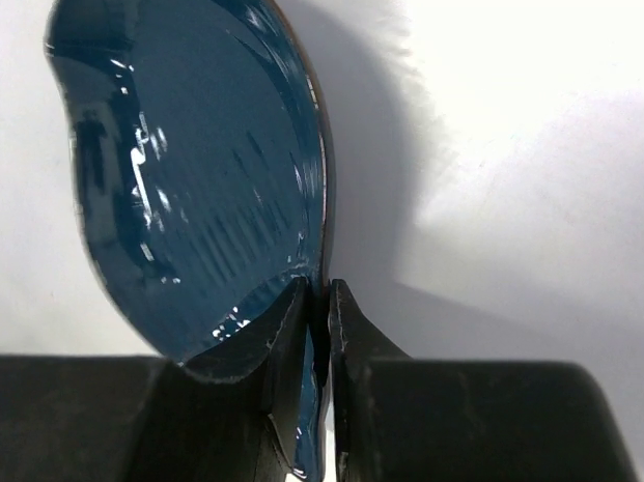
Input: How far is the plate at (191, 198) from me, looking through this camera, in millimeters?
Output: I'd say 194 millimeters.
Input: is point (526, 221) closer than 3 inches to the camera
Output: No.
